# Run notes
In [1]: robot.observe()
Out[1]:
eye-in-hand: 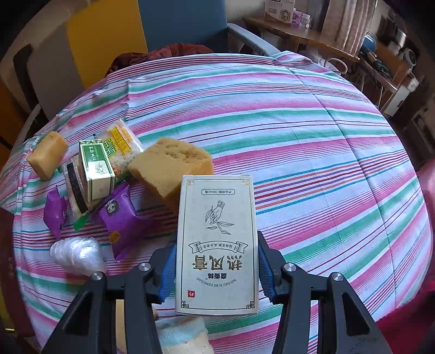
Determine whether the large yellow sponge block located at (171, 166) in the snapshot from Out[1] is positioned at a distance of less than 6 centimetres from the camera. no
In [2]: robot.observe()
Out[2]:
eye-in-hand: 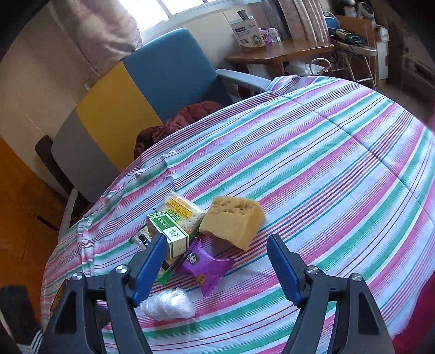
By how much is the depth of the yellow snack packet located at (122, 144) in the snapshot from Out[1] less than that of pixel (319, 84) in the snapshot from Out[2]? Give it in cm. 16.1 centimetres
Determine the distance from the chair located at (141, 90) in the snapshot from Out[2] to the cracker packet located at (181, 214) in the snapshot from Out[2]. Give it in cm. 74.5 centimetres
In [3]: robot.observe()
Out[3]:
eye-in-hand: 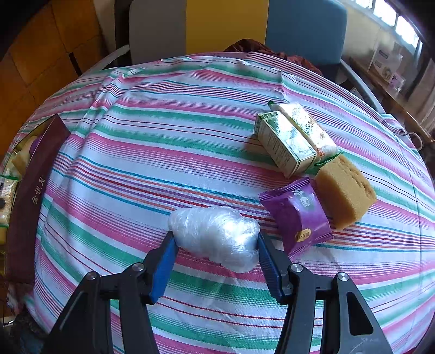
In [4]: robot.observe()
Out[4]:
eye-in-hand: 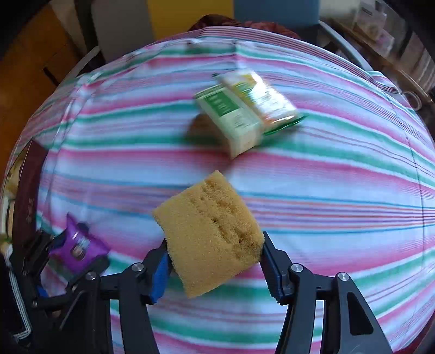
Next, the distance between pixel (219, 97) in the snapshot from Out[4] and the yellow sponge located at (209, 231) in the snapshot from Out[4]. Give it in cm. 11.7 centimetres
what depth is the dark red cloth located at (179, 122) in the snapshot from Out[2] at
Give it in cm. 48.9 centimetres
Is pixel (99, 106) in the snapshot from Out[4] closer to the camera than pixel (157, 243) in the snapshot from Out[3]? no
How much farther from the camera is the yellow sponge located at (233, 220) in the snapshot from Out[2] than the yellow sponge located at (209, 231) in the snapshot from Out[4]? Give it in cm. 9.3 centimetres
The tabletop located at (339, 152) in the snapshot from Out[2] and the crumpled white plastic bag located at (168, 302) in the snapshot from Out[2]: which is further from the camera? the tabletop
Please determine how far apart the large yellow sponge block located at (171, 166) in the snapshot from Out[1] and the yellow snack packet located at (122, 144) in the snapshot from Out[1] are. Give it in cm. 7.9 centimetres
